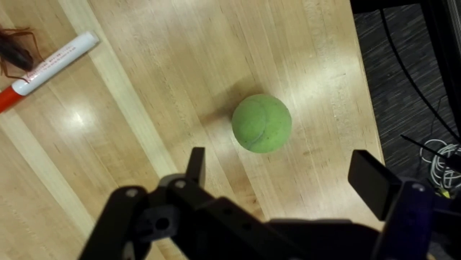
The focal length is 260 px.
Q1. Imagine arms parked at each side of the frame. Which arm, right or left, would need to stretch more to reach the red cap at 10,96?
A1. Right.

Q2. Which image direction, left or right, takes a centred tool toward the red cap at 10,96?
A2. Left.

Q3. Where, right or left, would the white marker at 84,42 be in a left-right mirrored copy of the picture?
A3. Right.

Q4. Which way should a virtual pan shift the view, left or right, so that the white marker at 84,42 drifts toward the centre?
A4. Left.

